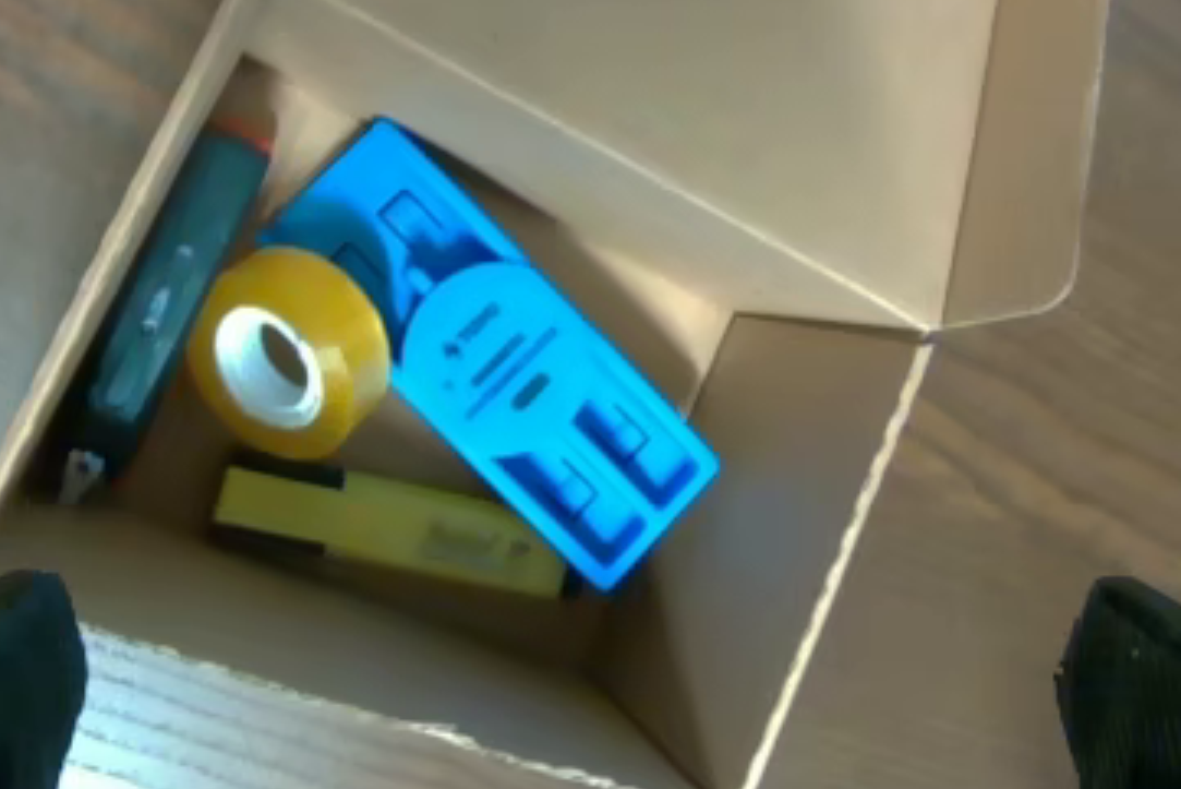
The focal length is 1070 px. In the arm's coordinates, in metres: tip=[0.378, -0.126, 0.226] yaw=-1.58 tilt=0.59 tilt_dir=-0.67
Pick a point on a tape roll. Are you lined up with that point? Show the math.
Tape roll: pixel (289, 338)
Where the gripper would land: (268, 377)
Error right in the image ≈ 0.005 m
Error up in the image ≈ 0.011 m
Image right, in the arm's axes = (cos(yaw), sin(yaw)) = (cos(-1.58), sin(-1.58)) = (-0.009, -1.000)
Image up, in the arm's axes = (-sin(yaw), cos(yaw)) = (1.000, -0.009)
Move = error right × image right + error up × image up = 0.005 × (-0.009, -1.000) + 0.011 × (1.000, -0.009) = (0.011, -0.005) m
Target = tip + move = (0.378, -0.126) + (0.011, -0.005) = (0.389, -0.131) m
Distance to move = √(0.011² + (-0.005)²) = 0.012 m
Lined up (within 0.02 m)? 0.012 < 0.02, so yes
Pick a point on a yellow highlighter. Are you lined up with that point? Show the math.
Yellow highlighter: pixel (305, 512)
Where the gripper would land: (268, 377)
Error right in the image ≈ 0.012 m
Error up in the image ≈ -0.040 m
Image right, in the arm's axes = (cos(yaw), sin(yaw)) = (cos(-1.58), sin(-1.58)) = (-0.009, -1.000)
Image up, in the arm's axes = (-sin(yaw), cos(yaw)) = (1.000, -0.009)
Move = error right × image right + error up × image up = 0.012 × (-0.009, -1.000) + (-0.040) × (1.000, -0.009) = (-0.040, -0.012) m
Target = tip + move = (0.378, -0.126) + (-0.040, -0.012) = (0.338, -0.138) m
Distance to move = √((-0.040)² + (-0.012)²) = 0.042 m
Lined up (within 0.02 m)? 0.042 ≥ 0.02, so no
